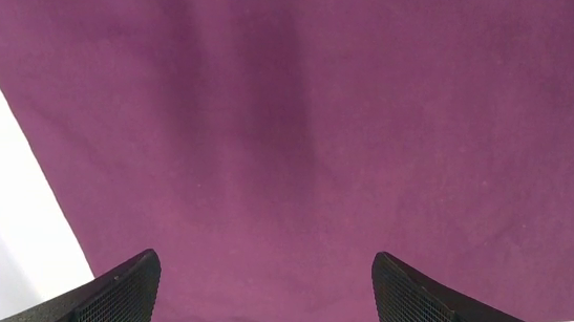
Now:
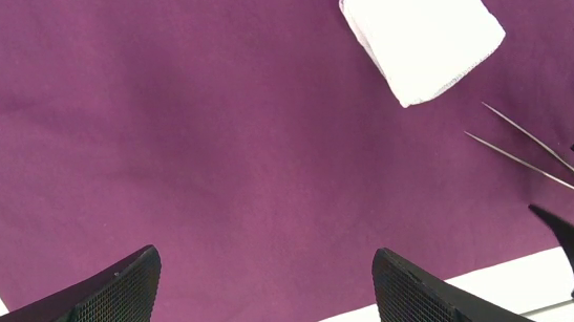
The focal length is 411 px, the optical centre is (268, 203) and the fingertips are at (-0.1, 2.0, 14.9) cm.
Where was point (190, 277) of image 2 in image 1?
[283, 258]
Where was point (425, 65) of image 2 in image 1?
out of view
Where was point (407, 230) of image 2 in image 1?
[562, 255]
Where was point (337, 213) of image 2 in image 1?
[478, 220]
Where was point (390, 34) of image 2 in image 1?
out of view
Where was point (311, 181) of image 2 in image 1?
[457, 178]
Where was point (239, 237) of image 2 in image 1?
[351, 226]
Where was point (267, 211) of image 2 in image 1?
[392, 202]
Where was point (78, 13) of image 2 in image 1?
out of view
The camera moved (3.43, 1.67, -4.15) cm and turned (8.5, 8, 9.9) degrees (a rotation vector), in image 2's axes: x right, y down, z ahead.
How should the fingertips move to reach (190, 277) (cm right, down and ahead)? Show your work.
Same point in image 1: (283, 258)
Lens distortion: small
Without the rotation = (283, 258) rotated by (-8.5, -8, -9.9) degrees = (240, 323)
Shift in x = 240 - 190 = 50 px
Pixels from centre = 240 - 268 = -28 px
Depth = (focal length * move right - pixels from centre * move ahead) / shift = (411 * 3.43 - (-28) * (-4.15)) / 50 = (1409.73 - 116.2) / 50 = 1293.53 / 50 = 25.9 cm
Right of the camera = (x - centre x) * depth / focal length = (190 - 268) * 25.9 / 411 = -4.9 cm
Down from the camera = (y - centre y) * depth / focal length = (277 - 203) * 25.9 / 411 = 4.7 cm
From the fingertips = (right, down, depth) - fingertips = (-4.9, 4.7, 25.9) - (-0.1, 2.0, 14.9) = (-4.8, 2.7, 11.0) cm
Would closing now pinch that exact spot? no
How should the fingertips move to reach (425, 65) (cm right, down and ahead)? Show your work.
Same point in image 1: out of view, so can't triangulate
Depth by eye: about 20.6 cm
Right of the camera: about 8.0 cm
Down from the camera: about -7.0 cm
From the fingertips = (right, down, depth) - fingertips = (8.0, -7.0, 20.6) - (-0.1, 2.0, 14.9) = (8.1, -9.0, 5.7) cm
Would closing now pinch that exact spot? no
